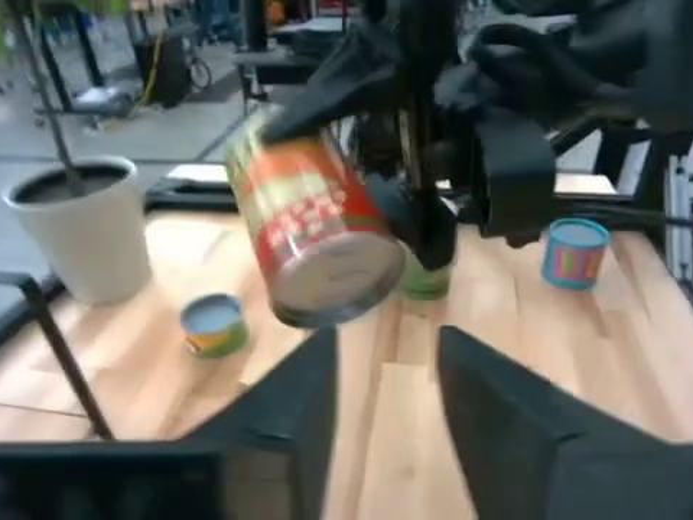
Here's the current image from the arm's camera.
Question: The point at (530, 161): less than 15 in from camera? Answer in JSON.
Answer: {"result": true}

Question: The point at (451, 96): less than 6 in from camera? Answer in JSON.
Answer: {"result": false}

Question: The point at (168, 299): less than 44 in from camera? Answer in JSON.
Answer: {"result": true}

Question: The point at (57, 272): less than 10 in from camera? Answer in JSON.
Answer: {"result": false}

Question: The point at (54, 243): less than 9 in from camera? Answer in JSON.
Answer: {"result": false}

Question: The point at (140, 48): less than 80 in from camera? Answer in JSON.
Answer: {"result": false}

